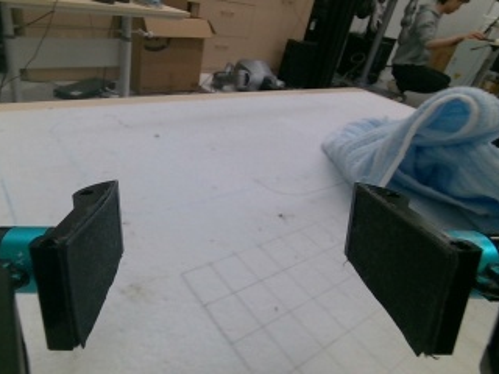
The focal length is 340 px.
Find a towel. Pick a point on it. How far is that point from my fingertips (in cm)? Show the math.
Where the fingertips would meet: pixel (230, 209), depth ≈ 11.4 cm
Towel: pixel (428, 151), depth ≈ 27.9 cm
Forward = object depth - fingertip depth = 27.9 - 11.4 = 16.5 cm
Right of the fingertips ≈ 17.9 cm
Down from the fingertips ≈ -3.7 cm
Total distance = √(forward² + right² + down²) = √(16.5² + 17.9² + (-3.7)²) = 24.6 cm
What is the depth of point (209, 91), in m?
2.570
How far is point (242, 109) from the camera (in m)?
0.459
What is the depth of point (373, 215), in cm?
9.1
